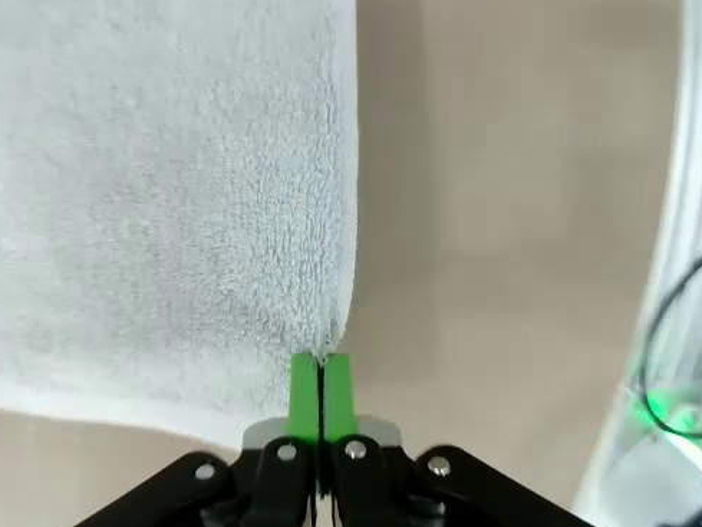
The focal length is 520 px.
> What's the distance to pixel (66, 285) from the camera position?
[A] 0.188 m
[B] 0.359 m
A
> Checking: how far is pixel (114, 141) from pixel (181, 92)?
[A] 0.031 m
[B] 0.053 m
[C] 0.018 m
A
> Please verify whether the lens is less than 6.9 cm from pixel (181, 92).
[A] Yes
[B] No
B
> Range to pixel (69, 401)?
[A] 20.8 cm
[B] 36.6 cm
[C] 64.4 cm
A
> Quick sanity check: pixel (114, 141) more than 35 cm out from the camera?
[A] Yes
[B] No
B
